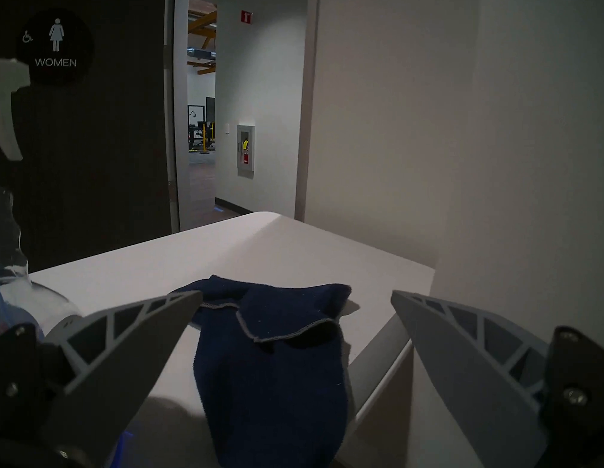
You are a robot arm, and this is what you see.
The distance between the lens and pixel (558, 82) is 197 millimetres.
Between pixel (93, 221) and pixel (399, 244), the greater distance from the camera belongs to pixel (93, 221).
Between pixel (386, 450) and pixel (235, 38), the one more in the foreground is pixel (386, 450).
The camera's distance to pixel (562, 137) comes out to 208 millimetres.
Pixel (519, 46) appears at a camera distance of 209 millimetres.
A straight line from pixel (386, 450) to pixel (399, 244) would be 472 millimetres long.
